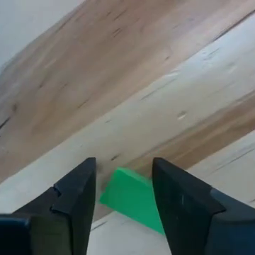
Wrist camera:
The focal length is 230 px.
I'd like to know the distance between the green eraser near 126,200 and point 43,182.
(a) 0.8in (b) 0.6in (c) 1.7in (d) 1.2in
c

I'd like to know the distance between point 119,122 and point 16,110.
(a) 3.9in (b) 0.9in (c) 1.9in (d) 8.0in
c

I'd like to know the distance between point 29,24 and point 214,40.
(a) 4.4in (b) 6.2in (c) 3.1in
c

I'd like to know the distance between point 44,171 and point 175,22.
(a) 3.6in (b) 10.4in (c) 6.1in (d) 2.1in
a

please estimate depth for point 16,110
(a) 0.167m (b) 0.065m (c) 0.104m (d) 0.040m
c

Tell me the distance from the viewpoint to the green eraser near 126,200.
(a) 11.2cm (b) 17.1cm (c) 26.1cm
a

